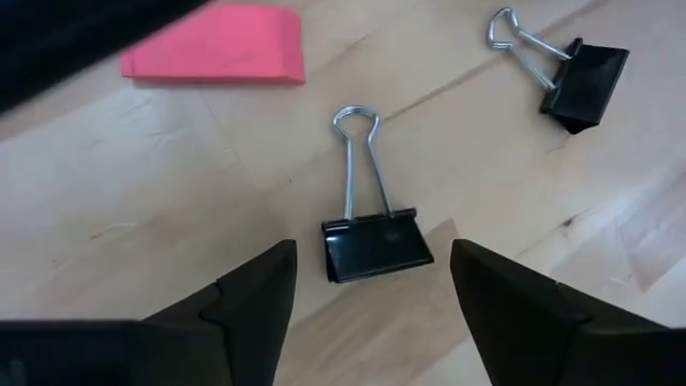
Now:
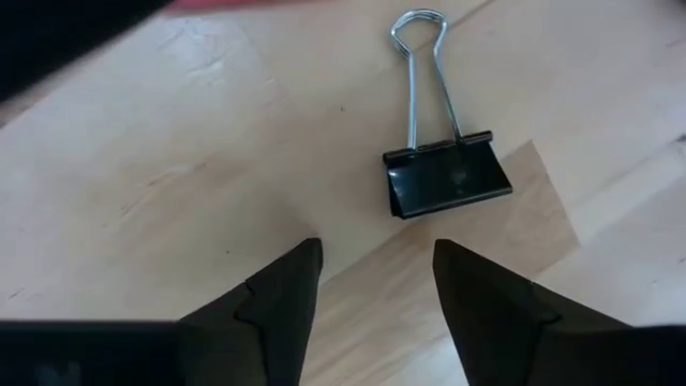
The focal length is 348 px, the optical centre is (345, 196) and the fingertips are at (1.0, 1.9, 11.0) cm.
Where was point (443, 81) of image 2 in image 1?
[376, 165]
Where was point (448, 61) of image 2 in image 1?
[381, 148]
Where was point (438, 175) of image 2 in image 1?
[371, 244]
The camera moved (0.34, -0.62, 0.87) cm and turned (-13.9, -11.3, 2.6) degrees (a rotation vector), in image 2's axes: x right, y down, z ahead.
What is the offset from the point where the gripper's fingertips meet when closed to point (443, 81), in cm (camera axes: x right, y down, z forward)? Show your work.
In image 1: (376, 165)
Lens distortion: small
Corrected for the turn = (376, 165) rotated by (13.9, 11.3, -2.6) degrees = (448, 70)
Shift in y = 70 - 81 = -11 px
Pixels from centre = 70 - 196 = -126 px
Depth = (focal length × move down - pixels from centre × move ahead) / shift = (348 × (-0.62) - (-126) × 0.87) / (-11) = (-215.76 - (-109.62)) / (-11) = -106.14 / (-11) = 9.6 cm
Right of the camera = (x - centre x) × depth / focal length = (443 - 345) × 9.6 / 348 = 2.7 cm
Down from the camera = (y - centre y) × depth / focal length = (81 - 196) × 9.6 / 348 = -3.2 cm
Offset = (right, down, depth) - fingertips = (2.7, -3.2, 9.6) - (1.0, 1.9, 11.0) = (1.7, -5.1, -1.4) cm
Would closing now pinch that exact spot? no
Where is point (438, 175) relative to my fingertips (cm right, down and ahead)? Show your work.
In image 1: (371, 244)
Lens distortion: small
Corrected for the turn = (371, 244) rotated by (13.9, 11.3, -2.6) degrees = (442, 156)
Shift in y = 156 - 175 = -19 px
Pixels from centre = 156 - 196 = -40 px
Depth = (focal length × move down - pixels from centre × move ahead) / shift = (348 × (-0.62) - (-40) × 0.87) / (-19) = (-215.76 - (-34.8)) / (-19) = -180.96 / (-19) = 9.5 cm
Right of the camera = (x - centre x) × depth / focal length = (438 - 345) × 9.5 / 348 = 2.5 cm
Down from the camera = (y - centre y) × depth / focal length = (175 - 196) × 9.5 / 348 = -0.6 cm
Offset = (right, down, depth) - fingertips = (2.5, -0.6, 9.5) - (1.0, 1.9, 11.0) = (1.5, -2.5, -1.5) cm
Would closing now pinch that exact spot? no
